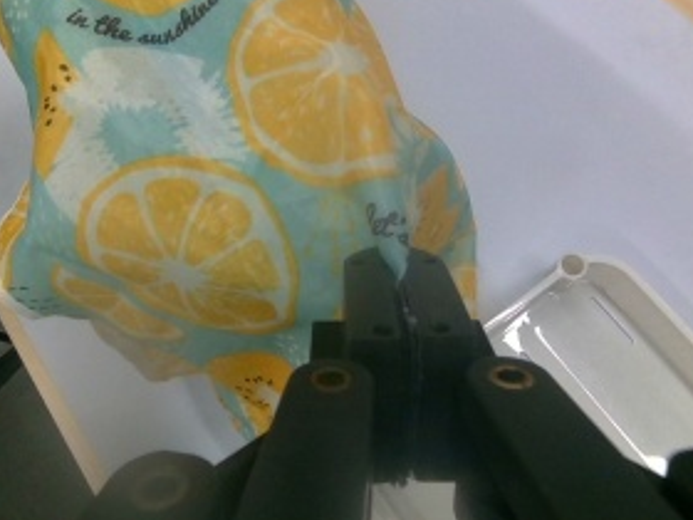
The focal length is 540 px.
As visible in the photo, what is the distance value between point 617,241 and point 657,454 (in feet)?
0.421

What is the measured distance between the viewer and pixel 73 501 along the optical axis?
1.557ft

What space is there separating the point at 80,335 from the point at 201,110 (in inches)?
12.64

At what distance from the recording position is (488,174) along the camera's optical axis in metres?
0.364

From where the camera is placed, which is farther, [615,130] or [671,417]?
[615,130]

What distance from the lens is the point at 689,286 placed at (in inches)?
12.98

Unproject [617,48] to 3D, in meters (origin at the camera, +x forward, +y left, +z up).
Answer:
(0.371, -0.187, 0.146)

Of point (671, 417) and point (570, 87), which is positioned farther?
point (570, 87)

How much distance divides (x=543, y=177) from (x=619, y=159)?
5.0 cm

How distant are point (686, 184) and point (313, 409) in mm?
361

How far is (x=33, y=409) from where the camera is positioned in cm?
48.8

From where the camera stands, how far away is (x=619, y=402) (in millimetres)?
318

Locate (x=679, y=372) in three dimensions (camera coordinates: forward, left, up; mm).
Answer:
(315, -196, -66)

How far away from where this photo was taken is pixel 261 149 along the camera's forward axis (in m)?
0.116

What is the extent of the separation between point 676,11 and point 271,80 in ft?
1.239

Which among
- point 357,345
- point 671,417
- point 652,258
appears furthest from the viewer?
point 652,258

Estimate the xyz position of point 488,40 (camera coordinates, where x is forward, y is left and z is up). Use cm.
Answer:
(38.6, -10.2, 15.8)

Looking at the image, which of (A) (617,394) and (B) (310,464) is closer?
(B) (310,464)

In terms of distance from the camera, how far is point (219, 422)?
35.0 cm

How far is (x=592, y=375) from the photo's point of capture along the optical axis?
32.3 centimetres

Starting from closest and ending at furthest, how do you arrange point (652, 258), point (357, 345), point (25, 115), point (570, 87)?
point (357, 345), point (652, 258), point (570, 87), point (25, 115)

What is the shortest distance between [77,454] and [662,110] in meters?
0.460

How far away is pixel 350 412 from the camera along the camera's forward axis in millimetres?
66
